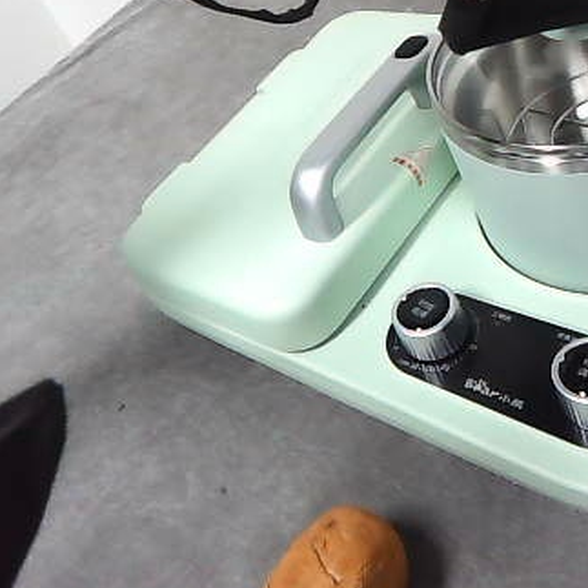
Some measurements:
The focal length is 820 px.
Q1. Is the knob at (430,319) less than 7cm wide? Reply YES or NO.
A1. YES

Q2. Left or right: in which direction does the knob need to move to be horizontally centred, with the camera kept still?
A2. left

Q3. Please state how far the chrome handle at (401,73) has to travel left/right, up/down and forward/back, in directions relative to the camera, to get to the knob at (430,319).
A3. 0.9cm to the right, 12.5cm down and 6.3cm back

